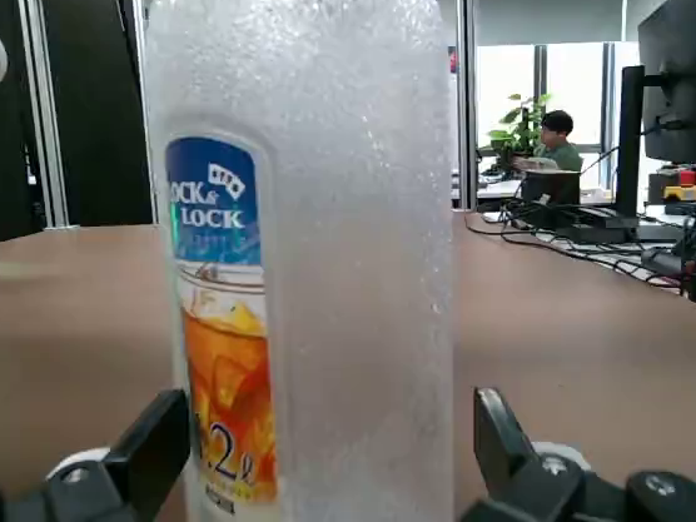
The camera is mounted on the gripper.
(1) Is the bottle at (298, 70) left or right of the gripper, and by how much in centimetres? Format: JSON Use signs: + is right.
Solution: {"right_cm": -0.6}
